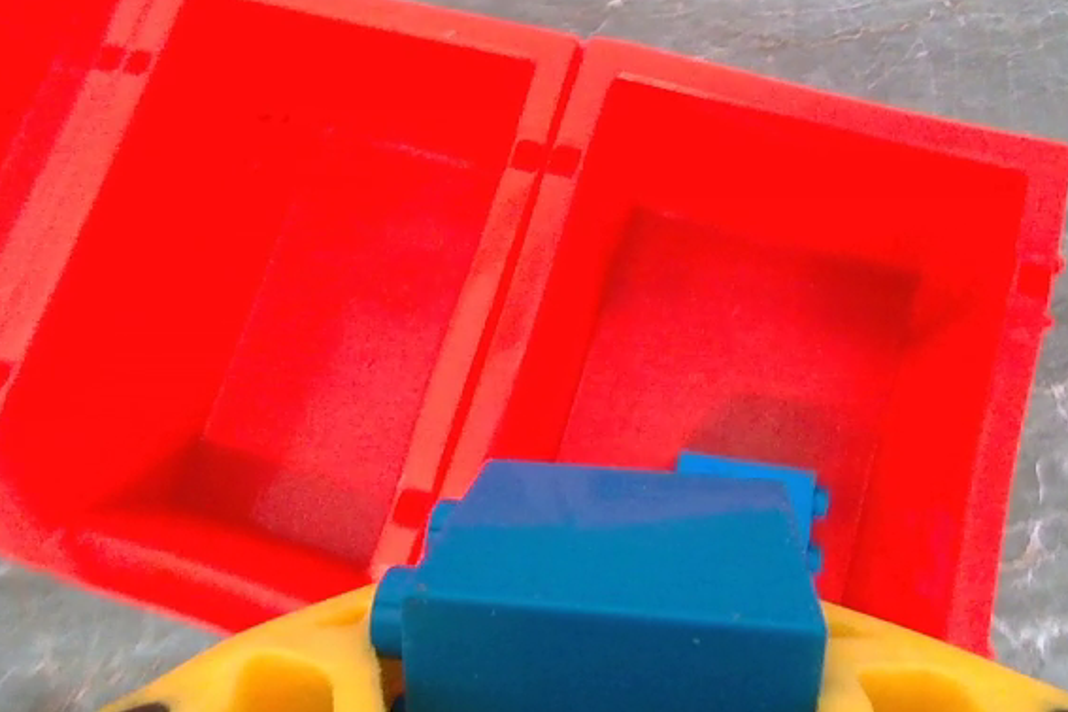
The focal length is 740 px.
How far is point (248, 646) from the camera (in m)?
0.07
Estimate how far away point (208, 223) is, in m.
0.23
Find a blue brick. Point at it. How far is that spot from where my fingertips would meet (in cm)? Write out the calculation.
Where the fingertips would meet: at (608, 628), depth: about 9.3 cm
Blue brick: at (608, 629), depth: about 6.5 cm
Ahead = object depth - fingertip depth = 6.5 - 9.3 = -2.8 cm
Right of the fingertips: about 0.0 cm
Down from the fingertips: about -1.1 cm
Distance = sqrt(ahead^2 + right^2 + down^2) = sqrt((-2.8)^2 + 0.0^2 + (-1.1)^2) = 3.0 cm
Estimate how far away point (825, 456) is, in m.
0.23
